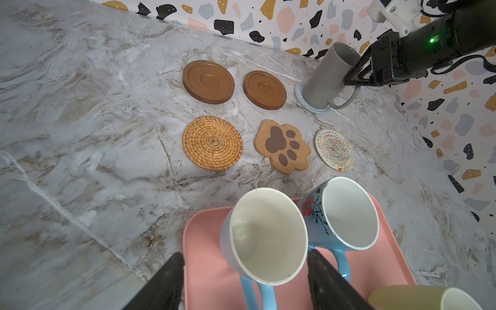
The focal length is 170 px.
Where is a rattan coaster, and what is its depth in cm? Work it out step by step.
Pixel: (211, 141)
Endpoints: (183, 131), (240, 156)
Span in pixels = sqrt((240 - 183)**2 + (156 - 131)**2) = 62 px
True span ~ 10.7 cm
Depth = focal length * true span / span in pixels = 170 * 10.7 / 62 = 29.3 cm
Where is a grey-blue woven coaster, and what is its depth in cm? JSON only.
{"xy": [299, 99], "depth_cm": 44.1}
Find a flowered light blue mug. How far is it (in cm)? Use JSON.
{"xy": [346, 211], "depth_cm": 24.4}
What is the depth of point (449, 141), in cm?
55.5
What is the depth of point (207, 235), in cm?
24.4
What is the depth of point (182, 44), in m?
0.40
